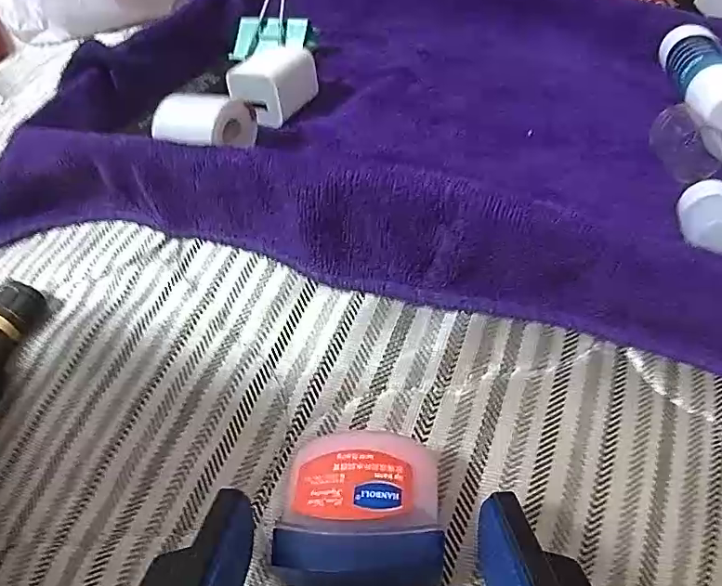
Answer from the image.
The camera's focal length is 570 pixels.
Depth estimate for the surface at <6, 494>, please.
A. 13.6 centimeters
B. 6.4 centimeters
A
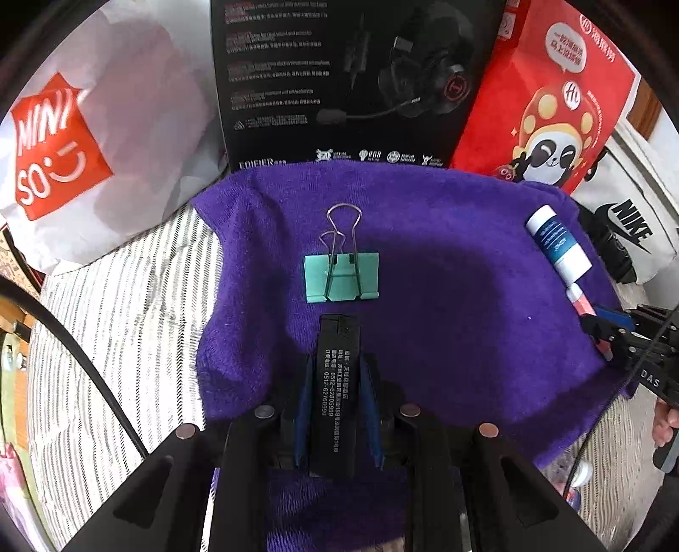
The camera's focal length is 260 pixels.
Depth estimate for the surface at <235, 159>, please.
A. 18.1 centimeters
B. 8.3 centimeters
A
